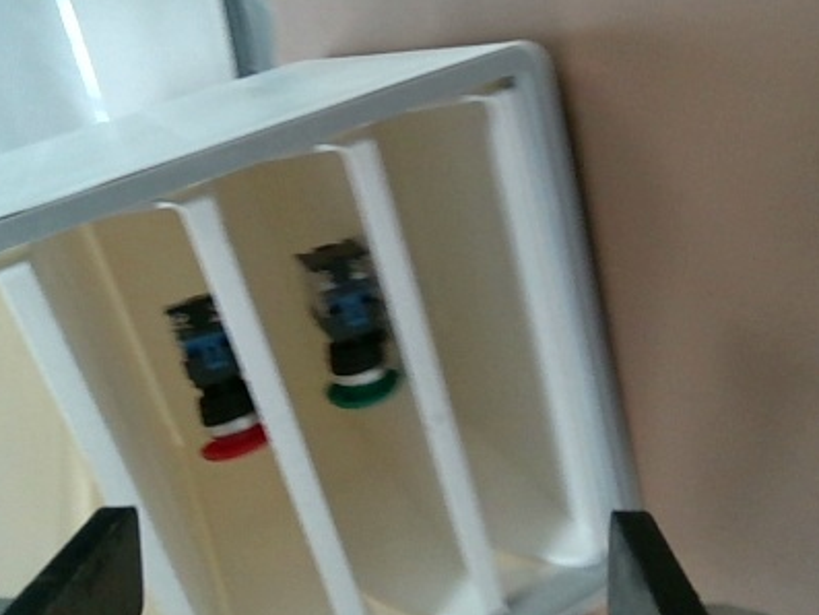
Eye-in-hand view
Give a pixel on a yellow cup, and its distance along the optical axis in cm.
Not found.
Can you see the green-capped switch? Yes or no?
Yes.
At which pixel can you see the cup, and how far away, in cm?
Can't see any cup.
